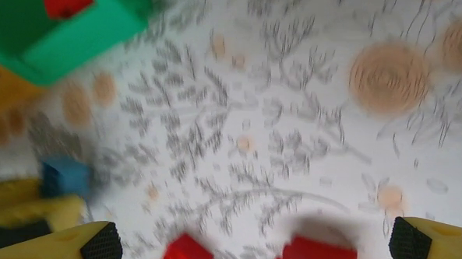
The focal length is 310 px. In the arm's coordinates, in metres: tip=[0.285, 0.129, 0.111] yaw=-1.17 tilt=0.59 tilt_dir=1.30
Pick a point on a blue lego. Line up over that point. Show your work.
Blue lego: pixel (65, 176)
Where the gripper would land: (330, 163)
Offset right in the image ≈ -0.197 m
Offset up in the image ≈ -0.020 m
Image right, in the arm's axes = (cos(yaw), sin(yaw)) = (cos(-1.17), sin(-1.17)) = (0.390, -0.921)
Image up, in the arm's axes = (-sin(yaw), cos(yaw)) = (0.921, 0.390)
Move = offset right · image right + offset up · image up = -0.197 · (0.390, -0.921) + (-0.020) · (0.921, 0.390) = (-0.095, 0.174) m
Target = tip + move = (0.285, 0.129) + (-0.095, 0.174) = (0.190, 0.303) m
Length of the move = √((-0.095)² + 0.174²) = 0.198 m
Lined up before the move (within 0.02 m)? 0.198 ≥ 0.02, so no
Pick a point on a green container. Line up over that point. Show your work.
Green container: pixel (42, 48)
Where the gripper would land: (330, 163)
Offset right in the image ≈ -0.192 m
Offset up in the image ≈ 0.078 m
Image right, in the arm's axes = (cos(yaw), sin(yaw)) = (cos(-1.17), sin(-1.17)) = (0.390, -0.921)
Image up, in the arm's axes = (-sin(yaw), cos(yaw)) = (0.921, 0.390)
Move = offset right · image right + offset up · image up = -0.192 · (0.390, -0.921) + 0.078 · (0.921, 0.390) = (-0.003, 0.207) m
Target = tip + move = (0.285, 0.129) + (-0.003, 0.207) = (0.282, 0.336) m
Length of the move = √((-0.003)² + 0.207²) = 0.207 m
Lined up before the move (within 0.02 m)? 0.207 ≥ 0.02, so no
